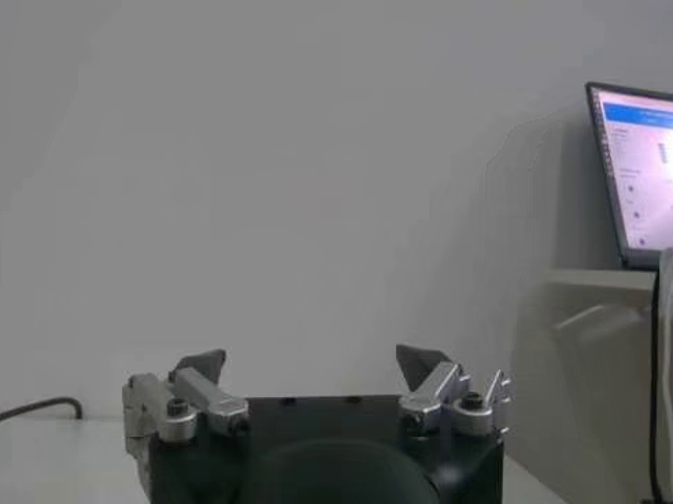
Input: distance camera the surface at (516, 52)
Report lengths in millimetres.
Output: 709 mm
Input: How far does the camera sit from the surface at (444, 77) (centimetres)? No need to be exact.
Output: 68 cm
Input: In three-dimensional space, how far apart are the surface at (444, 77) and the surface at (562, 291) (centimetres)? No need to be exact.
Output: 37 cm
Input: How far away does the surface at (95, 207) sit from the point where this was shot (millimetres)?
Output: 554 mm
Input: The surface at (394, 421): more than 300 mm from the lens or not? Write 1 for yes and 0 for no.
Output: 0
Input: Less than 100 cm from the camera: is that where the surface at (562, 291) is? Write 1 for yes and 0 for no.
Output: 1
